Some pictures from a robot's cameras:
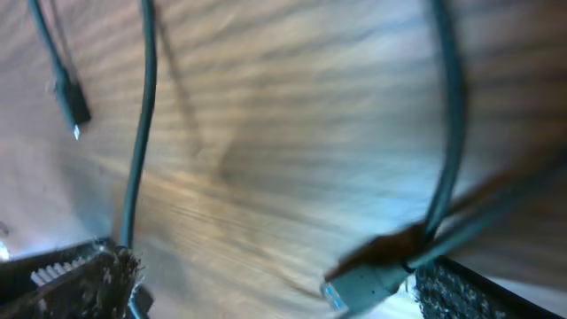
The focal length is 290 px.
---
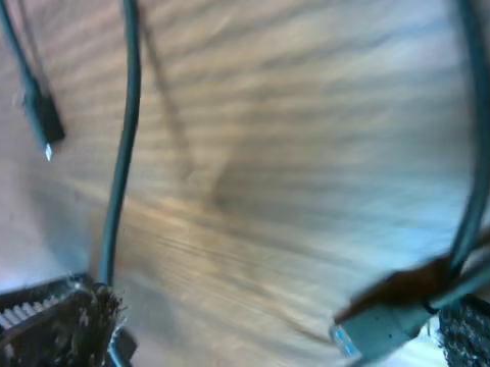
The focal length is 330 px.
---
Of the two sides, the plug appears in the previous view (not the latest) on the left.
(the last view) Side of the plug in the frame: left.
